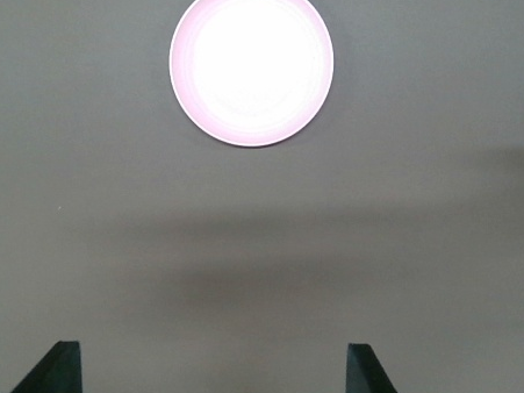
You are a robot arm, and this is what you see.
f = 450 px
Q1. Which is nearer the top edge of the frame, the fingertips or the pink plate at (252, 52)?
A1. the pink plate at (252, 52)

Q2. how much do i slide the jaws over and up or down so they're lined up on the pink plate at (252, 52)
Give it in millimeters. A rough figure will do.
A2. 20 to the right / 186 up

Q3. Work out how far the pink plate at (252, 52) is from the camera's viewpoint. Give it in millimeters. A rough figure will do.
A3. 551

